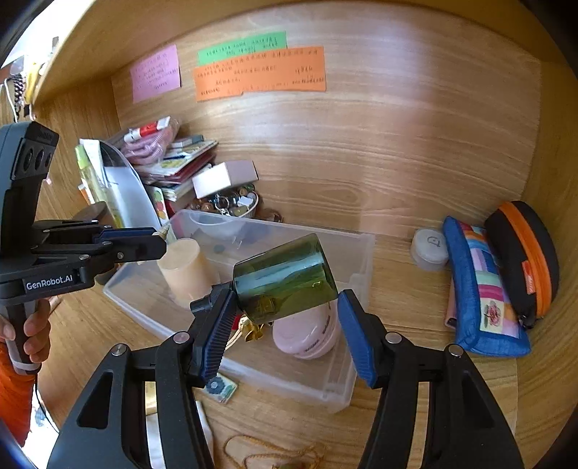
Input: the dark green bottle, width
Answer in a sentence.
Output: It measures about 52 mm.
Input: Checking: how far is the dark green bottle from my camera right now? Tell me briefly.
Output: Roughly 114 mm.
